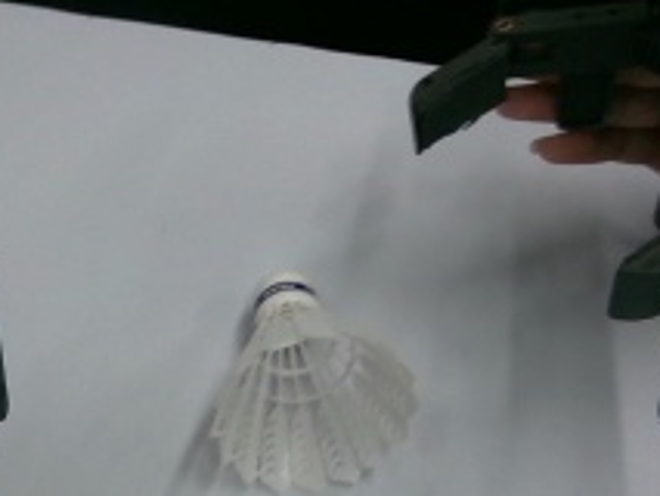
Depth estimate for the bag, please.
can't see any bag
Give a pixel on the shuttlecock, and its distance along the optical axis in mm.
314,395, 246 millimetres
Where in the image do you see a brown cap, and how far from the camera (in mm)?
brown cap not visible
